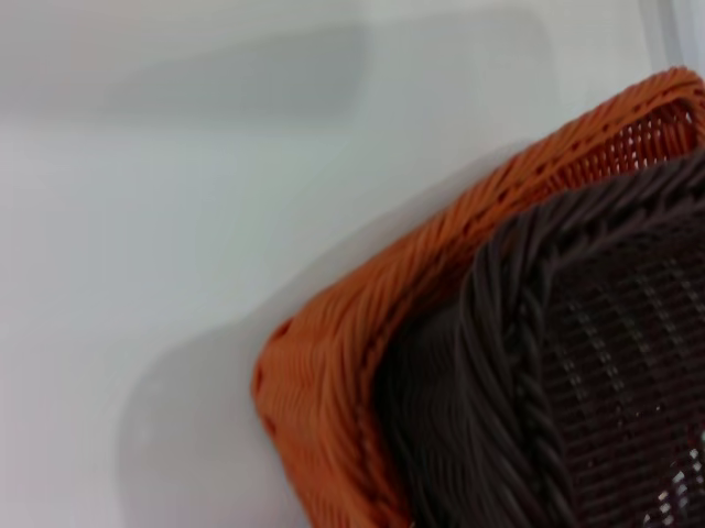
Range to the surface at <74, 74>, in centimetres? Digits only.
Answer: 22.2
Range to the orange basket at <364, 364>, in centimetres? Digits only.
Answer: 18.7
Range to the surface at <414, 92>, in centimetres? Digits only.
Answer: 32.7
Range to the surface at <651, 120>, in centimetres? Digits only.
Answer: 35.2
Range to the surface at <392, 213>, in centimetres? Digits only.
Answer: 31.9
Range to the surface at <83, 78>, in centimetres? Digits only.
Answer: 22.3
